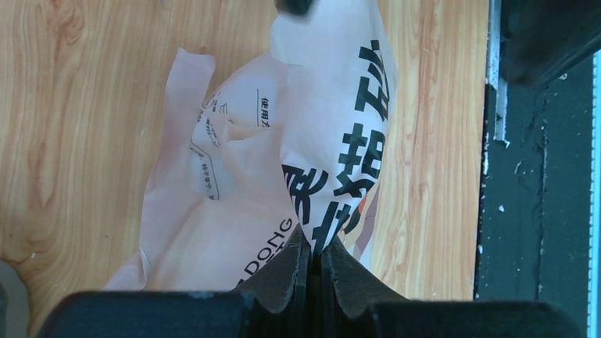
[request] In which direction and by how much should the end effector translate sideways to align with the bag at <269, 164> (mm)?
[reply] left: 22
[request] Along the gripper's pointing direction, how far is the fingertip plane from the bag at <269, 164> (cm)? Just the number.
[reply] 3.0
